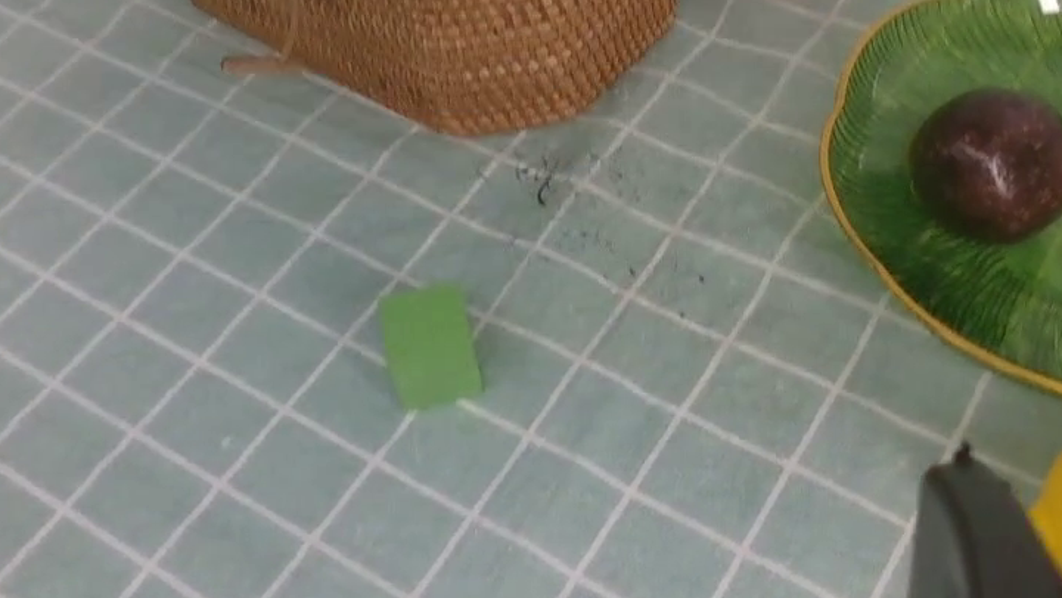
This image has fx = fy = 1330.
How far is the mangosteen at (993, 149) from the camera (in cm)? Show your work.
Real span ≈ 6.1 cm
Opposite edges: (993, 89), (993, 242)
Span in the image = 242 − 89 = 153 px
Distance from the camera = focal length × real span ÷ span in the image = 1330 × 6.1 ÷ 153 = 53.0 cm
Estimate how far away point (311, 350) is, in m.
0.57
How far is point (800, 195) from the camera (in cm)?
60.0
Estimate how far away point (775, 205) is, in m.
0.60
